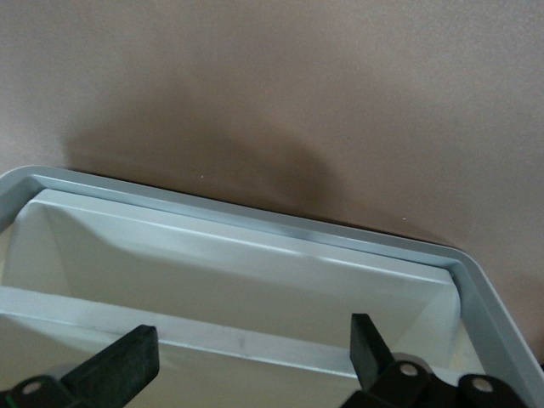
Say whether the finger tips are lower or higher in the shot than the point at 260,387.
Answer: Higher
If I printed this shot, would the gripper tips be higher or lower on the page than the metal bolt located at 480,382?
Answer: Higher
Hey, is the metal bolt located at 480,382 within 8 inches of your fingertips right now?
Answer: Yes
